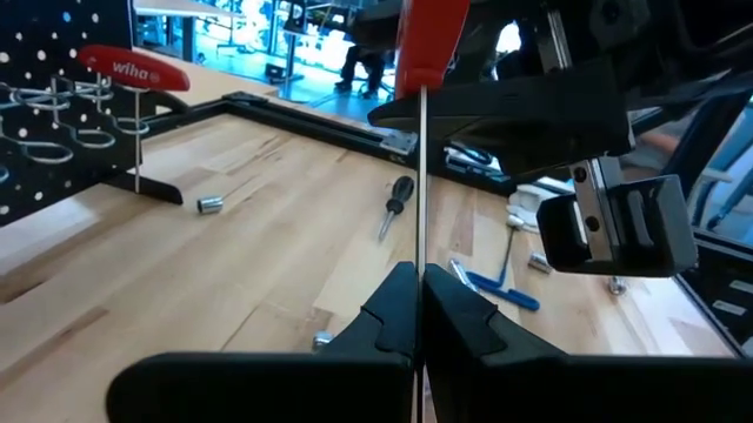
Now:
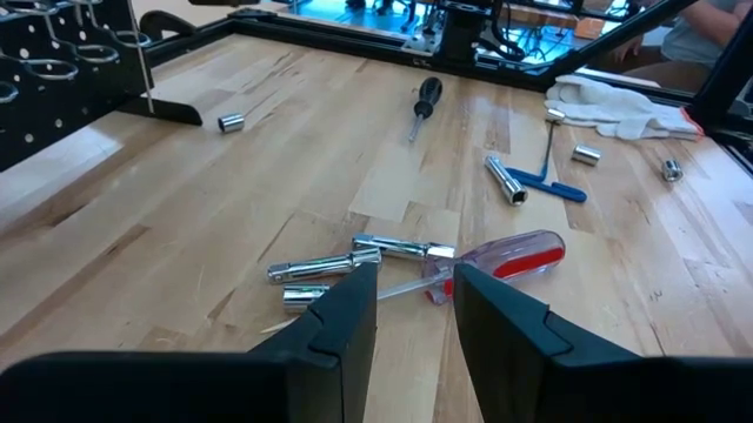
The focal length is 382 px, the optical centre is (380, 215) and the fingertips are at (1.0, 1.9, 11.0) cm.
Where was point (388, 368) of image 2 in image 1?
out of view
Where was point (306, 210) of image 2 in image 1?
[271, 303]
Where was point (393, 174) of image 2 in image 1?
[360, 270]
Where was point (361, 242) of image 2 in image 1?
[322, 341]
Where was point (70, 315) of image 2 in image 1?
[8, 401]
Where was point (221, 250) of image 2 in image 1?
[180, 341]
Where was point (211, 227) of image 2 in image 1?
[172, 314]
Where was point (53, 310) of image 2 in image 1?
out of view
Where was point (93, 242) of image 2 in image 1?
[46, 323]
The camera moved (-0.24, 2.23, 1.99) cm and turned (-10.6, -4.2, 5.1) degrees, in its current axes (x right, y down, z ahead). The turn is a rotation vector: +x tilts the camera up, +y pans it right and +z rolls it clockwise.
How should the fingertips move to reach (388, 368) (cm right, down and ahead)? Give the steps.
In image 1: out of view, so can't triangulate
Depth by eye ≈ 20.2 cm
Right of the camera = (x − centre x) × depth / focal length = (388 − 380) × 20.2 / 382 = 0.4 cm
Down from the camera = (y − centre y) × depth / focal length = (368 − 215) × 20.2 / 382 = 8.1 cm
Offset = (right, down, depth) − fingertips = (0.4, 8.1, 20.2) − (1.0, 1.9, 11.0) = (-0.6, 6.2, 9.2) cm
Would closing now pinch that exact spot? no
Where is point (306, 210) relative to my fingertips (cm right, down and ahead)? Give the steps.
In image 1: (271, 303)
Lens distortion: small
Without the rotation = (271, 303) rotated by (10.6, 4.2, -5.1) degrees = (308, 238)
Parallax in y = 238 − 210 = 28 px
Pixels from centre = 238 − 215 = 23 px
Depth = (focal length × move down − pixels from centre × move ahead) / parallax = (382 × 2.23 − 23 × 1.99) / 28 = (851.86 − 45.77) / 28 = 806.09 / 28 = 28.8 cm
Right of the camera = (x − centre x) × depth / focal length = (306 − 380) × 28.8 / 382 = -5.6 cm
Down from the camera = (y − centre y) × depth / focal length = (210 − 215) × 28.8 / 382 = -0.4 cm
Offset = (right, down, depth) − fingertips = (-5.6, -0.4, 28.8) − (1.0, 1.9, 11.0) = (-6.6, -2.3, 17.8) cm
Would closing now pinch that exact spot? no
